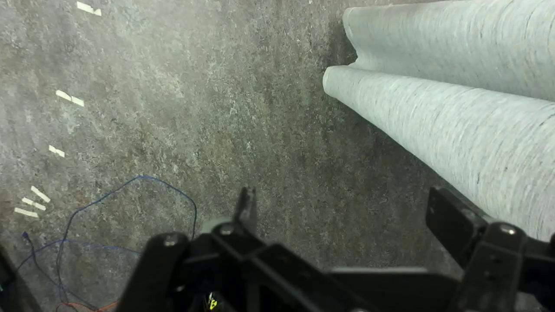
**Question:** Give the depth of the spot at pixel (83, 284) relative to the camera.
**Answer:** 1.85 m

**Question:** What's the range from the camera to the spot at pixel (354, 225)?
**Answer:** 1.70 m

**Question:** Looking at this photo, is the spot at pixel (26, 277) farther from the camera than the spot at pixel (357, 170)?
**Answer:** yes

